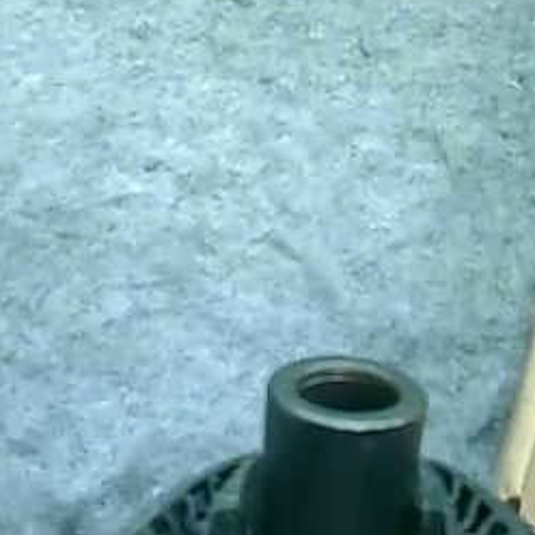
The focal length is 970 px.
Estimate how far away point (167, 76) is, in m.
0.271
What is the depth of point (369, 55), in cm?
27.9
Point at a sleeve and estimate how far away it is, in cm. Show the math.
Position in the image: (341, 462)
Edge pixels: (245, 513), (417, 526)
Span in the image = sqrt((417 - 245)^2 + (526 - 513)^2) = 172 px
Actual span: about 2.1 cm
Depth = focal length * actual span / span in the image = 970 * 2.1 / 172 = 11.8 cm
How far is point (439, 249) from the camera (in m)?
0.243
